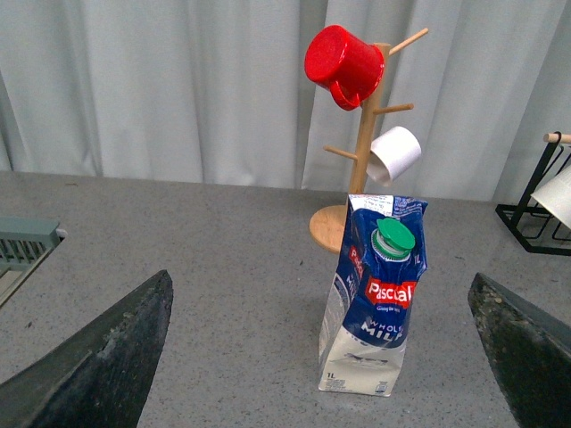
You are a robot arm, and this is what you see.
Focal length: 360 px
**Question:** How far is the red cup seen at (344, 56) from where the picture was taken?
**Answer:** 385 millimeters

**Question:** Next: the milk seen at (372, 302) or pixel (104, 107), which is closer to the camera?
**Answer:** the milk seen at (372, 302)

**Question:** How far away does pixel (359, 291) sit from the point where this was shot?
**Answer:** 277 millimeters

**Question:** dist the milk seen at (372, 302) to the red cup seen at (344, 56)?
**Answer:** 267 millimeters

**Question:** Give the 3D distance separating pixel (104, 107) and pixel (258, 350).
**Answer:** 515 millimeters

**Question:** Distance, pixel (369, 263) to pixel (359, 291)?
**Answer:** 28 millimeters

